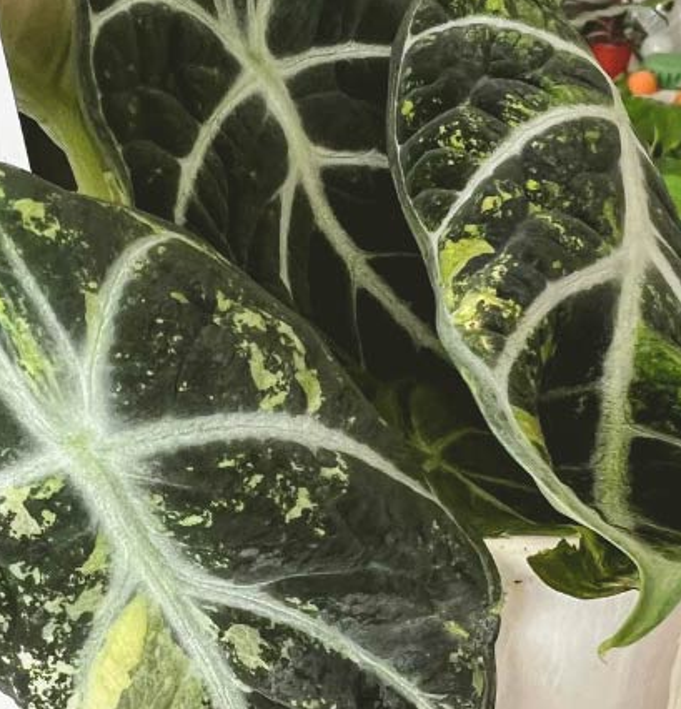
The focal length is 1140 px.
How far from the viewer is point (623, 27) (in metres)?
1.88

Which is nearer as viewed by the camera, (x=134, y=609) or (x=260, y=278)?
(x=134, y=609)

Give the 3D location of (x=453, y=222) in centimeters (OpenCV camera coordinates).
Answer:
(2, -3, 22)

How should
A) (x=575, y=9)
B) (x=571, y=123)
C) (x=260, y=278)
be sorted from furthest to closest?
(x=575, y=9) → (x=260, y=278) → (x=571, y=123)

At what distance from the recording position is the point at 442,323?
0.68 ft

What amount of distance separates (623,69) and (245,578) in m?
1.46

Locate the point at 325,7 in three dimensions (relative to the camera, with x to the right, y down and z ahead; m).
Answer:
(0.00, -0.09, 0.31)

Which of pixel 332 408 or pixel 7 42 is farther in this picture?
pixel 7 42

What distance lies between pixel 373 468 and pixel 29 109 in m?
0.16

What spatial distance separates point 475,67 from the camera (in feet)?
0.78

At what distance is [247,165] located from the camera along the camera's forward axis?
0.30m

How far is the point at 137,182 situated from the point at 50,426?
0.31ft

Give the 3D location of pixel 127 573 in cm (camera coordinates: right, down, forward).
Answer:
(-4, 4, 20)

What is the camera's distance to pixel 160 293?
202mm

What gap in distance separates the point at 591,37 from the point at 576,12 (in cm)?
5

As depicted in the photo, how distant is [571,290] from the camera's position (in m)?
0.22

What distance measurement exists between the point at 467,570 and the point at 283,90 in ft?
0.48

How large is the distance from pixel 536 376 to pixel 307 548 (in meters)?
0.05

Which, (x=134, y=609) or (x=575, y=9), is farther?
(x=575, y=9)

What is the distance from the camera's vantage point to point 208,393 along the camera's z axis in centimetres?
20

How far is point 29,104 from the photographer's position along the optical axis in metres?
0.31

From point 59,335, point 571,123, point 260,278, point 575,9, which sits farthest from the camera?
point 575,9

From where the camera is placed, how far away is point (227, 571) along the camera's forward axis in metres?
0.20
